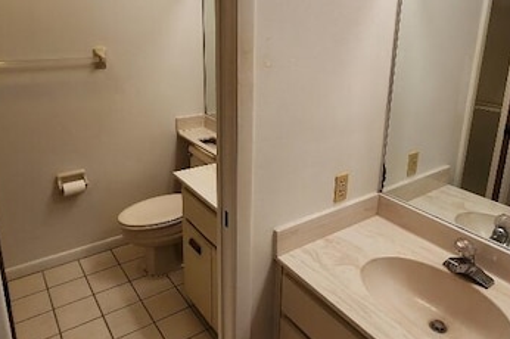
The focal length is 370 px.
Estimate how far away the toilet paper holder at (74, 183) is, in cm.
232.6
